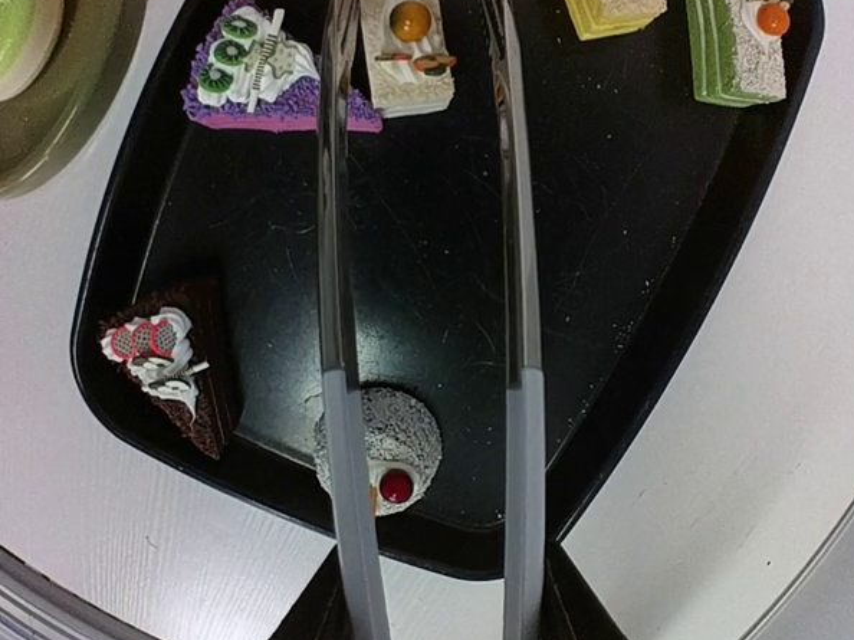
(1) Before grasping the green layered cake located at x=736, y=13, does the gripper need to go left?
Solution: no
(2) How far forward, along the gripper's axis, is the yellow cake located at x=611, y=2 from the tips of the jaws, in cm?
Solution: roughly 11.7 cm
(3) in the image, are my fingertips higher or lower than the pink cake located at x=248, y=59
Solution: lower
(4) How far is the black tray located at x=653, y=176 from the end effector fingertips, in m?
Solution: roughly 0.174 m
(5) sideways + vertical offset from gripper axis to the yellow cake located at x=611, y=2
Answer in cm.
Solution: right: 5.9 cm and up: 12.2 cm
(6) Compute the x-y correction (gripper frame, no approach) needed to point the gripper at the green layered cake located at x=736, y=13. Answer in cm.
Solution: right: 11.3 cm and up: 12.8 cm
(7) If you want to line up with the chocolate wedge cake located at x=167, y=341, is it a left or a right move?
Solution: left
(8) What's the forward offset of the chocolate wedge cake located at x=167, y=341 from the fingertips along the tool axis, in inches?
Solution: roughly 3.2 in
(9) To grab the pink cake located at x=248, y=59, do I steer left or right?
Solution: left
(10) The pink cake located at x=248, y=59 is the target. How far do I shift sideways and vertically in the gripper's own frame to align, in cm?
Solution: left: 6.4 cm and up: 10.1 cm
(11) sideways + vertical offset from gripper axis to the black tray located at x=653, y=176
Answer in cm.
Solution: right: 9.0 cm and up: 5.4 cm
